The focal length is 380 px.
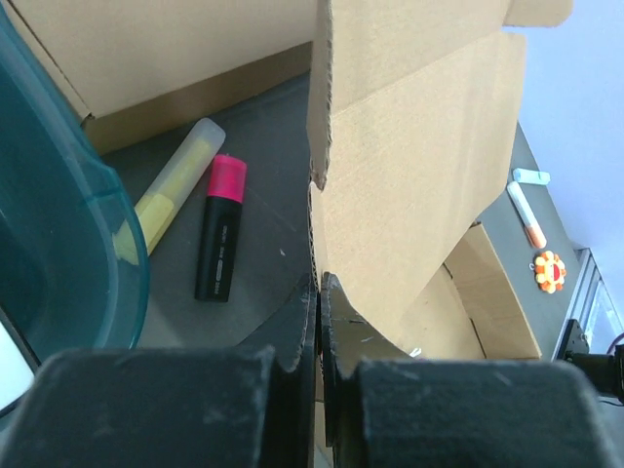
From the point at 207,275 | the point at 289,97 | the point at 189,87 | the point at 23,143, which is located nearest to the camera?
the point at 23,143

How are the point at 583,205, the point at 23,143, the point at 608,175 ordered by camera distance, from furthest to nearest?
the point at 583,205
the point at 608,175
the point at 23,143

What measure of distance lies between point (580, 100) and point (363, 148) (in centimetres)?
68.2

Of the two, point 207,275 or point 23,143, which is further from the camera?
point 207,275

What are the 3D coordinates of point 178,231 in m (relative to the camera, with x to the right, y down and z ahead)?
(-0.096, -0.002, 0.264)

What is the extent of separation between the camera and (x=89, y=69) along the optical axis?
7.42 inches

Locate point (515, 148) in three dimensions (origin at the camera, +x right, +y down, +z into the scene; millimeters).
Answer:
(346, -150, 659)

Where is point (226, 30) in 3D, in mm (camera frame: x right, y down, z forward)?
(-59, -133, 246)

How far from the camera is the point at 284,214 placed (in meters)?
0.32

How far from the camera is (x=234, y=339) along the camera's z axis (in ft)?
0.90

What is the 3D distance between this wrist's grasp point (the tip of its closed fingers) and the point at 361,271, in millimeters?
49

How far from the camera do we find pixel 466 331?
45.3cm

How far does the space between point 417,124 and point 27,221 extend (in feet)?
0.69

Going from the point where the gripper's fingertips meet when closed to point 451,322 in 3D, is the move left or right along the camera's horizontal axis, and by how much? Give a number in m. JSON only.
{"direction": "right", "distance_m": 0.155}

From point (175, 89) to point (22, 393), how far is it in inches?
6.46

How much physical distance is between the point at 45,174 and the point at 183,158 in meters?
0.10

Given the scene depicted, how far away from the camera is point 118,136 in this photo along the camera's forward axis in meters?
0.23

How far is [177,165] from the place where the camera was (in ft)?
0.85

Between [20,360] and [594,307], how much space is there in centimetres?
91.1

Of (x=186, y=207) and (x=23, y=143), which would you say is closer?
(x=23, y=143)

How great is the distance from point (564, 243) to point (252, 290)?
67.6 cm

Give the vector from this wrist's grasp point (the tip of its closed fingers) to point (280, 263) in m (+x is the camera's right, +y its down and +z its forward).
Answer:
(-0.031, 0.005, 0.163)

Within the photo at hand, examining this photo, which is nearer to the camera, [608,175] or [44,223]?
[44,223]

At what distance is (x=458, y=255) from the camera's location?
1.411ft

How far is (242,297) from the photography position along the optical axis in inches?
11.21

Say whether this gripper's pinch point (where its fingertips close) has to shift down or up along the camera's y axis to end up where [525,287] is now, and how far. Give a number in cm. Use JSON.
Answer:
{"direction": "down", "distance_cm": 6.2}

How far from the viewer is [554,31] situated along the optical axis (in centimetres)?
63.4
